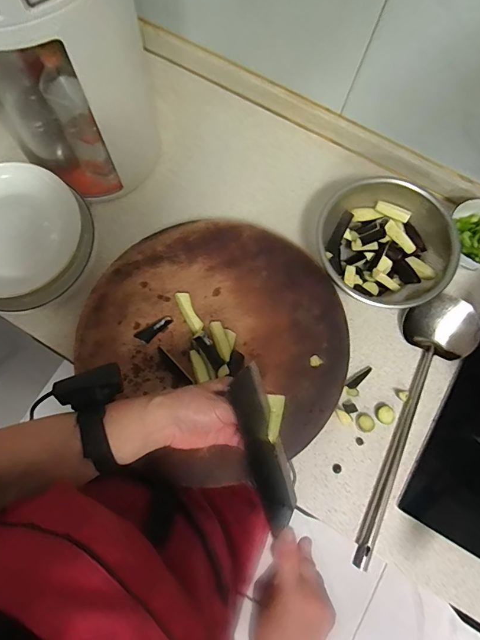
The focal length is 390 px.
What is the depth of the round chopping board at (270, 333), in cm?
58.7
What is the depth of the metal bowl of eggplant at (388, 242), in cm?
60.6
